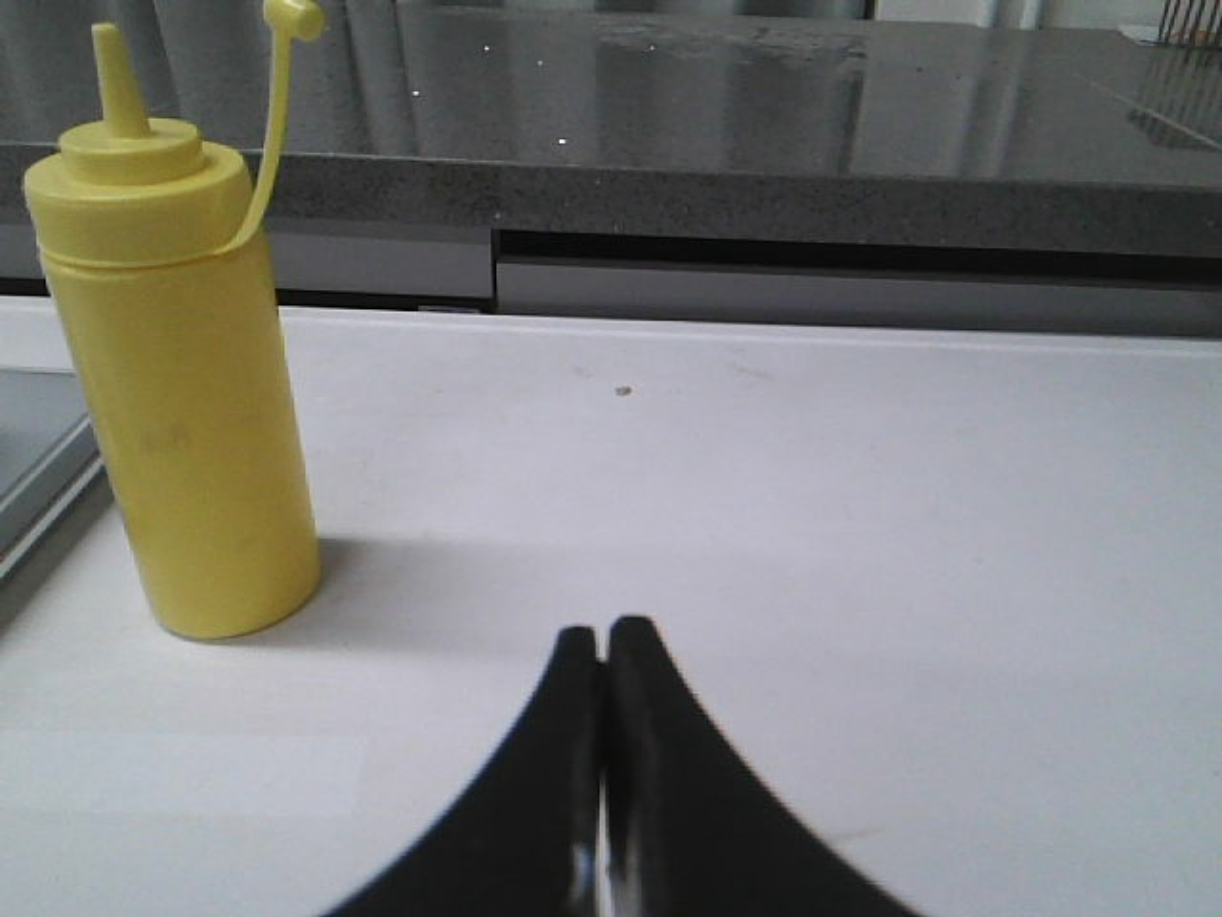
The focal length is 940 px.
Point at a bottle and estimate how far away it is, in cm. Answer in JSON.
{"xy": [182, 383], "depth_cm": 29.0}
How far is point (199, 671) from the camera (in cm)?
32.9
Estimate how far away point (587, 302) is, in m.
0.589
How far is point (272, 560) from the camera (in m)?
0.336
